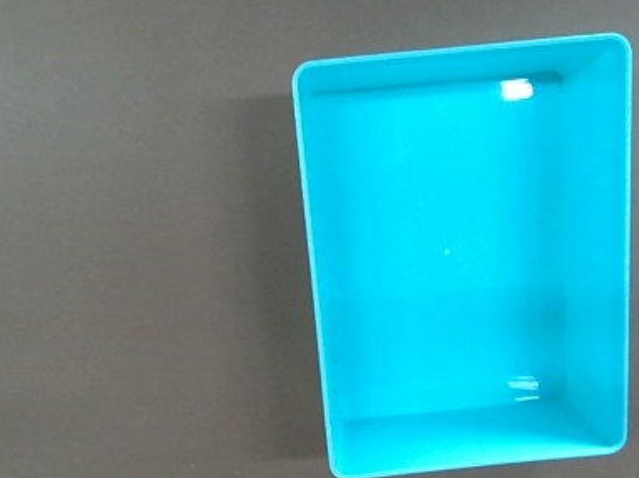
Determine the physical width of the turquoise bin.
=> Approximately 259 mm.
